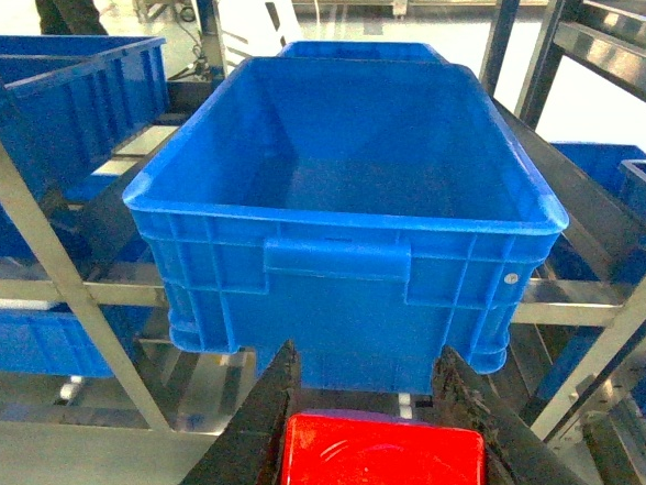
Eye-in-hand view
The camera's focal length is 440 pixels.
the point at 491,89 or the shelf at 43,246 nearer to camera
the shelf at 43,246
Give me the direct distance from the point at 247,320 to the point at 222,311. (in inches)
0.9 inches
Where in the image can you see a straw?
no straw in view
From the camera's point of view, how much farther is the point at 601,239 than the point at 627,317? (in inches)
3.4 inches
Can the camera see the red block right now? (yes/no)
yes
